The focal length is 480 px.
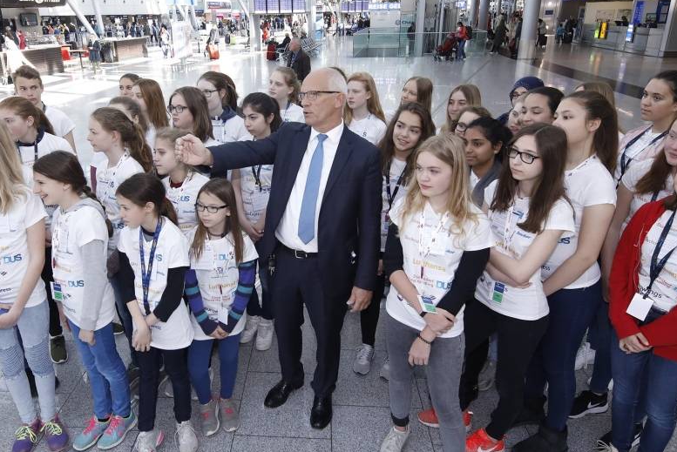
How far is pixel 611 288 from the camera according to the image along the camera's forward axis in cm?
250

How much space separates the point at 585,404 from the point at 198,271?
2.44 meters

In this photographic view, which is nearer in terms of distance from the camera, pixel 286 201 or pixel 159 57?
pixel 286 201

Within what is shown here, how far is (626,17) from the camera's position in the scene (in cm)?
3051

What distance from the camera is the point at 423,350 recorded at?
7.66 ft

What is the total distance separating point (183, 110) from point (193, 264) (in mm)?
1244

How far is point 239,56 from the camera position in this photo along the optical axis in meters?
25.3

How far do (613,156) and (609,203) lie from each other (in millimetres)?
384

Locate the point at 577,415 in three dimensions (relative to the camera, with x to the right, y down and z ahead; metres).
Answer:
(1.39, 1.12, 3.15)

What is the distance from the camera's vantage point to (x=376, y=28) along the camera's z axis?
25760 millimetres

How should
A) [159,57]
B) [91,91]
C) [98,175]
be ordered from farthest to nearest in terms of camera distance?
1. [159,57]
2. [91,91]
3. [98,175]

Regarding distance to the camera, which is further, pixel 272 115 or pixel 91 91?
pixel 91 91

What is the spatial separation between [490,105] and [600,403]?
9818 mm

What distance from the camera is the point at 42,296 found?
2.47 m

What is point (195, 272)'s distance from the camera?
2.62 metres

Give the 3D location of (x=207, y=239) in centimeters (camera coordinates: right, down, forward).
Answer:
(-72, 7, 258)

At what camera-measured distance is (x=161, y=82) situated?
16.0m

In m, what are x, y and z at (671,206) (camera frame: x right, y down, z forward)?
(1.45, -0.10, 2.33)

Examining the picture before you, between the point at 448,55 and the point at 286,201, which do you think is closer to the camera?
the point at 286,201

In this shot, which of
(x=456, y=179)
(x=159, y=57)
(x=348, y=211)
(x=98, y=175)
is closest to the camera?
(x=456, y=179)

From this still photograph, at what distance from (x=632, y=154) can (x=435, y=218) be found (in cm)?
169

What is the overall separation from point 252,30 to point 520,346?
3000cm

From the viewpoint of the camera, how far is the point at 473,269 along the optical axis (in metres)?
2.20
